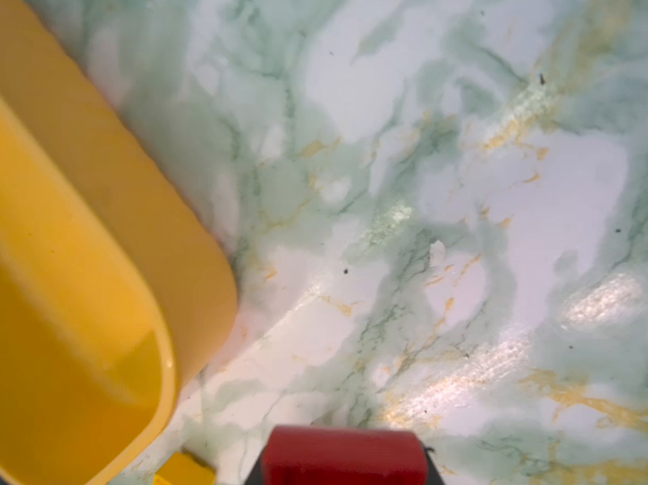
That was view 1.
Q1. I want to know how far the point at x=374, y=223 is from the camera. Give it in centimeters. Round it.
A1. 16

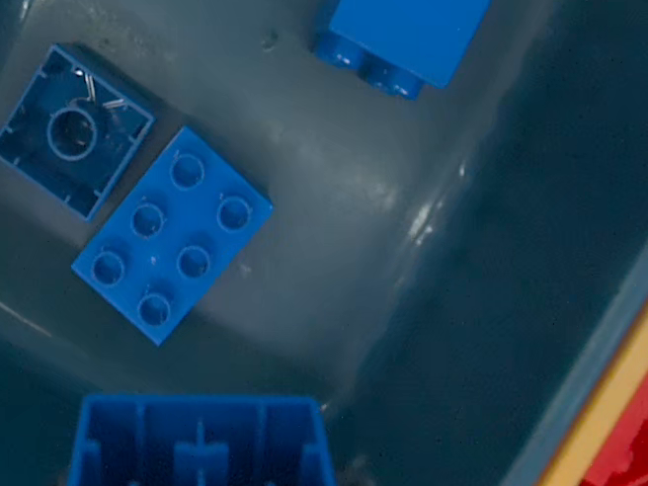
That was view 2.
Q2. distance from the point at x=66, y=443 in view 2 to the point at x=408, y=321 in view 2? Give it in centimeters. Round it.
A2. 10

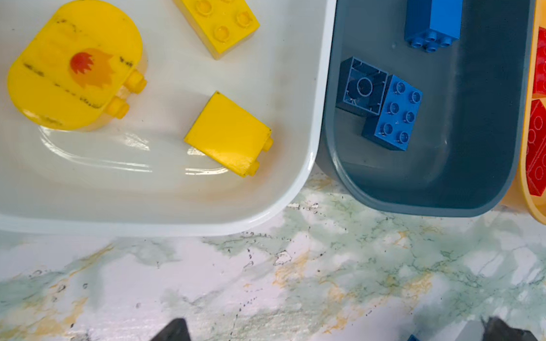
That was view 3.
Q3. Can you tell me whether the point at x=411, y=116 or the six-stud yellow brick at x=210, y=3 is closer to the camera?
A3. six-stud yellow brick at x=210, y=3

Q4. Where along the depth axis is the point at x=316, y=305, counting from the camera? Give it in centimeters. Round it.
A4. 25

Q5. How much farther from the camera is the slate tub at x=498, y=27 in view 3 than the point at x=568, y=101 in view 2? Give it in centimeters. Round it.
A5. 5

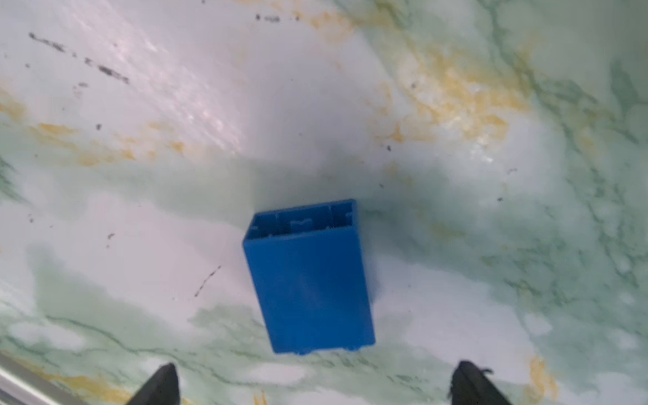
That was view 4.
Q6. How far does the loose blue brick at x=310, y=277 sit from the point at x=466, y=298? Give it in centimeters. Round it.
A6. 5

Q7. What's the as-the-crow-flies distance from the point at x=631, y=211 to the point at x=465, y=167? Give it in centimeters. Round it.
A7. 5

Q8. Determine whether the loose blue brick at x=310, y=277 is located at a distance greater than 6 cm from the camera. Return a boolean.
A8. True

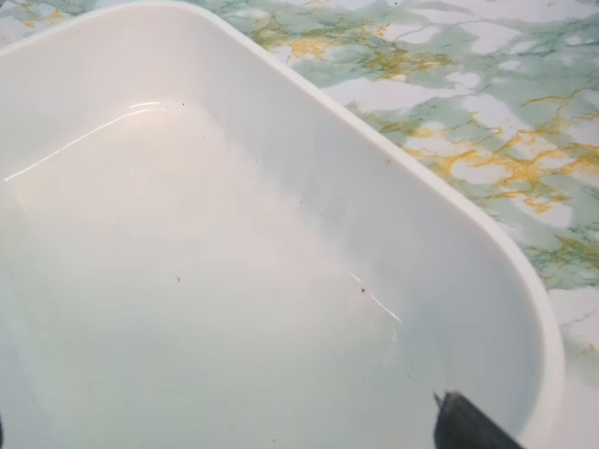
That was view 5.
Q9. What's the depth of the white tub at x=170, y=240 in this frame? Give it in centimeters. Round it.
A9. 22

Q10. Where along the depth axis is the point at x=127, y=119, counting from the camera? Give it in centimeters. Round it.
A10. 26

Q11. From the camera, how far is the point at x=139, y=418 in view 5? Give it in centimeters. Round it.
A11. 18

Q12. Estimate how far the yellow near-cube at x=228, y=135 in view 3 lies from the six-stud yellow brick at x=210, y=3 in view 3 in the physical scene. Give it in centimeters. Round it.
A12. 7

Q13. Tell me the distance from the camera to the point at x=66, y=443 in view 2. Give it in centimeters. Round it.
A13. 18

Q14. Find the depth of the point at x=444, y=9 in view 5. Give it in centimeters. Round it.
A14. 36

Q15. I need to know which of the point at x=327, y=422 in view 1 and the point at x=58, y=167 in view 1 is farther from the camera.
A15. point at x=327, y=422 in view 1

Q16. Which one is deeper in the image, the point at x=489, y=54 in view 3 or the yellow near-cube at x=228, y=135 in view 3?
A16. point at x=489, y=54 in view 3

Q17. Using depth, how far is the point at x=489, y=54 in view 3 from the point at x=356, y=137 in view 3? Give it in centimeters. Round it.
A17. 13

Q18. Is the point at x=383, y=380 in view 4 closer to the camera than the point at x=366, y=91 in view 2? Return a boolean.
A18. True

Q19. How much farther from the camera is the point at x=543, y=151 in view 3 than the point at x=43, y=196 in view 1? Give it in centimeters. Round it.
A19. 6

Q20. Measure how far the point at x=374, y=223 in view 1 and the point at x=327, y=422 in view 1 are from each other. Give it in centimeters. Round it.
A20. 11

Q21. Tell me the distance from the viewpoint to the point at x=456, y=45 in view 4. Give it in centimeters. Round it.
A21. 9

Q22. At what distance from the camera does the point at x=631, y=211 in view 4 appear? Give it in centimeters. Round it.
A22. 11

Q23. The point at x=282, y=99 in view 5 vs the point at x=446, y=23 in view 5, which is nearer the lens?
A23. point at x=282, y=99 in view 5

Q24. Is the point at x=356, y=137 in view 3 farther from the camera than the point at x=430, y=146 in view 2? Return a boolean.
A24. True

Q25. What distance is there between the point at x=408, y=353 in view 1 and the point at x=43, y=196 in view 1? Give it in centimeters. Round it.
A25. 22

